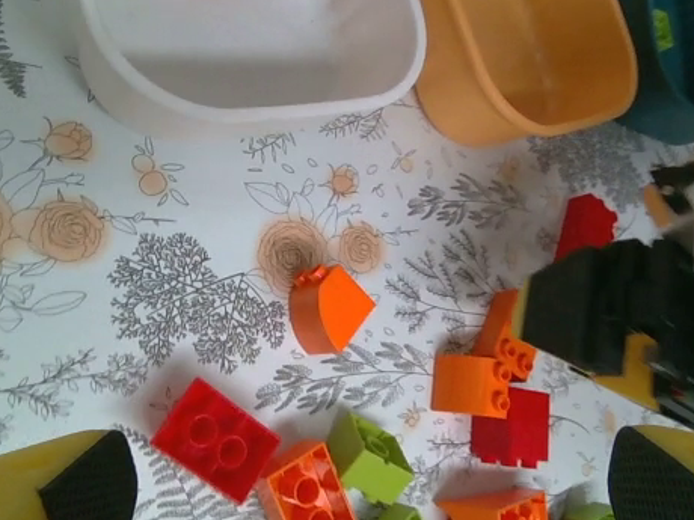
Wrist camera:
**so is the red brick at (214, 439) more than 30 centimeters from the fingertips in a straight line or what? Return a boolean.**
False

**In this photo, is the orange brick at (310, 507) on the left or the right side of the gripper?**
Left

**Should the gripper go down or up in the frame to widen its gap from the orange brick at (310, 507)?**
Up

